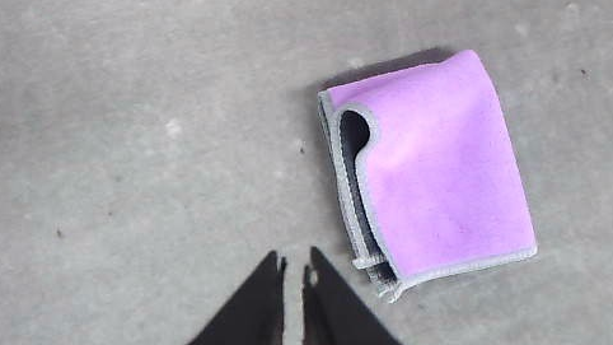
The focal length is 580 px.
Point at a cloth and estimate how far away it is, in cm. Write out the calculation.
Pixel: (424, 162)
Opposite edges: (396, 72), (452, 274)
Span in pixels = sqrt((452 - 396)^2 + (274 - 72)^2) = 210 px
Physical span: about 13.3 cm
Distance from the camera = focal length * physical span / span in pixels = 580 * 13.3 / 210 = 36.7 cm
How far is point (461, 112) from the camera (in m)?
0.374
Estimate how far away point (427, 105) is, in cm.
36.8
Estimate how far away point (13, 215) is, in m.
0.321
